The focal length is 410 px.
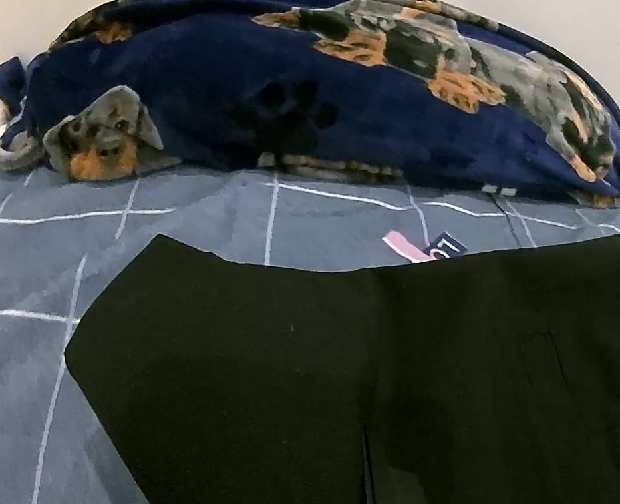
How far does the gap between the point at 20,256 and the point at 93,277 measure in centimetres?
9.0

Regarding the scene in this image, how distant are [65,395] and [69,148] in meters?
0.228

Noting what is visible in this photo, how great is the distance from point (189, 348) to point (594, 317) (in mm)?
177

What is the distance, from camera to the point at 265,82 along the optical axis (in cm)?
31.2

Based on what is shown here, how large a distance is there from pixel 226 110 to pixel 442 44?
0.731 feet

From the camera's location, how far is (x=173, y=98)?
0.307 meters

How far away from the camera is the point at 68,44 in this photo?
0.360 metres

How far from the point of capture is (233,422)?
11.2cm

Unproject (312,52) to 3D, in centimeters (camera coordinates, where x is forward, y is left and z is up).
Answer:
(32.1, 0.0, 17.1)

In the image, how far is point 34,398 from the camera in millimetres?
180

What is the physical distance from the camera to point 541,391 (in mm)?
140

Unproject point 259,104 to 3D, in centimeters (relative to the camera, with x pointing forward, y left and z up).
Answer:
(31.6, 4.2, 12.0)

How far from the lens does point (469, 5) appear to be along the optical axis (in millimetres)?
429

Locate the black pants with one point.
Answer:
(404,379)

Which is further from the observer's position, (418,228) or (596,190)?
(596,190)

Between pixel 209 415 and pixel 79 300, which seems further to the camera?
pixel 79 300

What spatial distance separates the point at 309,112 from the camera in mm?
324

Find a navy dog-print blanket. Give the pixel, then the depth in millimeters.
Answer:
(338, 99), 324 millimeters

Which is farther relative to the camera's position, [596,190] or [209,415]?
[596,190]
